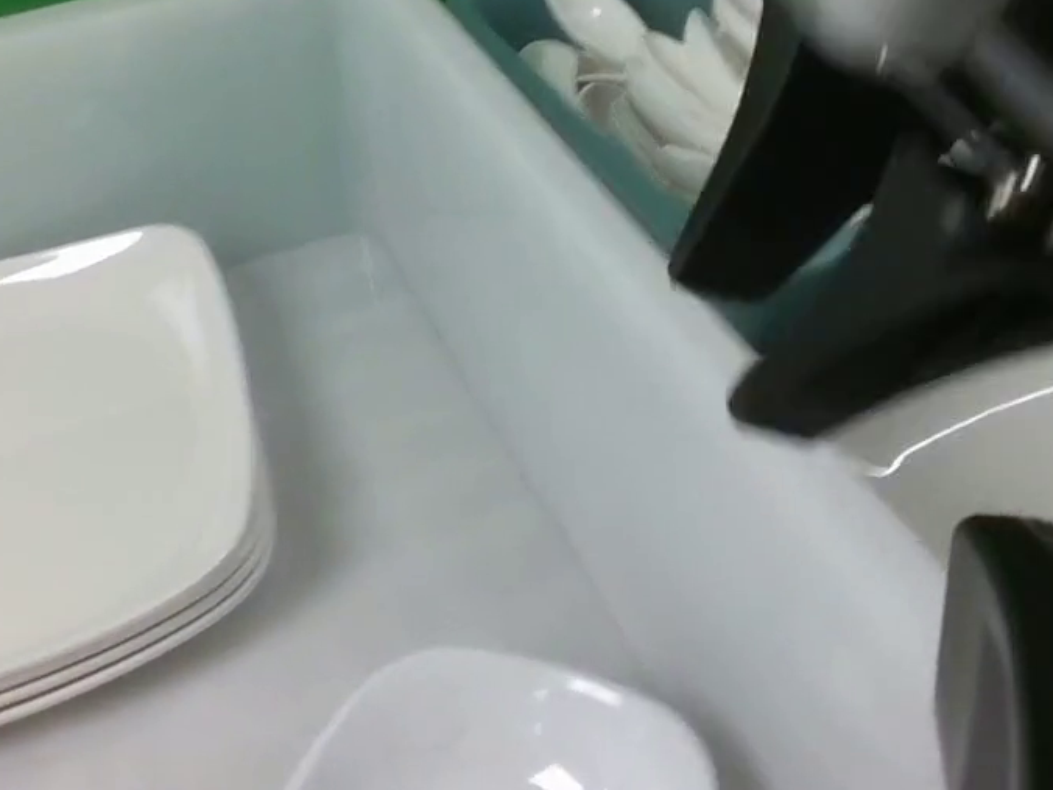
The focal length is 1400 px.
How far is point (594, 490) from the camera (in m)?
0.524
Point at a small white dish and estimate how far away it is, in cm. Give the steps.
Pixel: (468, 717)
Edge pixels: (334, 719), (679, 719)
Size in pixels = 679 - 334 = 345 px
Physical size ≈ 10.8 cm
Depth = focal length * physical size / size in pixels = 1400 * 10.8 / 345 = 43.8 cm
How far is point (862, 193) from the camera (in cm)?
25.8
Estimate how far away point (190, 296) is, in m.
0.633
